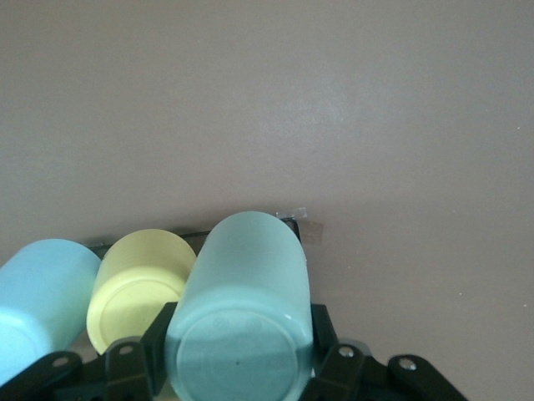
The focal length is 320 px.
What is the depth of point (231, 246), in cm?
16.3
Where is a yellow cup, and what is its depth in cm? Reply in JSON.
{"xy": [138, 292], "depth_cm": 18.6}
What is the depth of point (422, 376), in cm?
9.9
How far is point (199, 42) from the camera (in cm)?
31.0
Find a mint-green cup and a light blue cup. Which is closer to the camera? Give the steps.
Mint-green cup: pixel (242, 292), depth: about 12.2 cm
Light blue cup: pixel (42, 288), depth: about 19.3 cm
Depths: 12.2 < 19.3
Answer: mint-green cup
